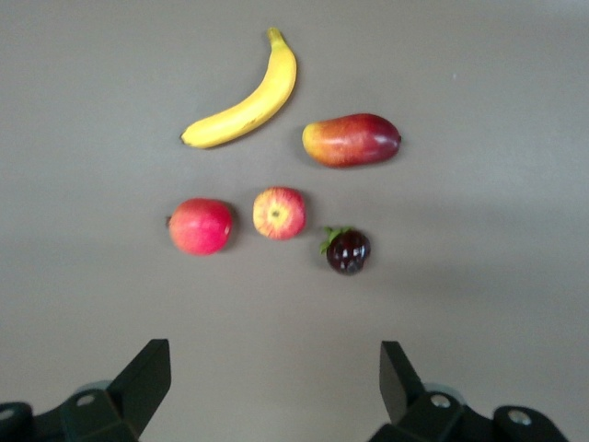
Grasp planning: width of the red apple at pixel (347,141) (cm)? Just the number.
6.2
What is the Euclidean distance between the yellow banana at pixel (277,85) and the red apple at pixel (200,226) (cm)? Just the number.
20.2
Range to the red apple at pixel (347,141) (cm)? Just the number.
42.9
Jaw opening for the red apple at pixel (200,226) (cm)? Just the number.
8.0
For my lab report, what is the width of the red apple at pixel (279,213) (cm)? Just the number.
6.4
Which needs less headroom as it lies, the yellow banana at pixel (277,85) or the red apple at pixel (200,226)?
yellow banana
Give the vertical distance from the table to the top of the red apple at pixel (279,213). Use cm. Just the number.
6.4
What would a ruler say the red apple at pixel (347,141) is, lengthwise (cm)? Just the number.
11.6
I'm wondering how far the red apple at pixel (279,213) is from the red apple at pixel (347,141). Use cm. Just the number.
12.0
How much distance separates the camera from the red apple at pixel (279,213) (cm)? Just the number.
43.8
